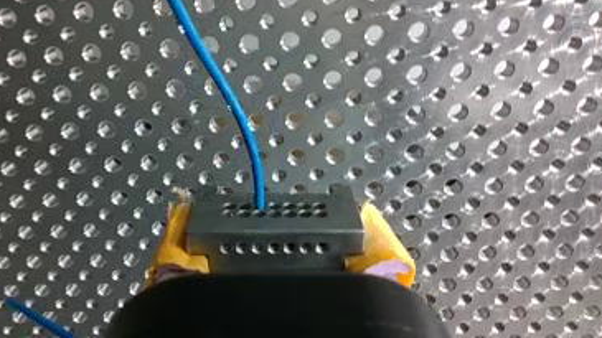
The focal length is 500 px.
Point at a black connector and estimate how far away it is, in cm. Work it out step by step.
Location: (274, 221)
Edge pixels: (187, 230), (361, 228)
Apparent size = sqrt((361 - 187)^2 + (230 - 228)^2) = 174 px
Physical size ≈ 4.1 cm
Depth = focal length * physical size / apparent size = 500 * 4.1 / 174 = 11.8 cm
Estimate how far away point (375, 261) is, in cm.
11.4
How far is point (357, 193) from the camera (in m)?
0.266
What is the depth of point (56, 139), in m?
0.269
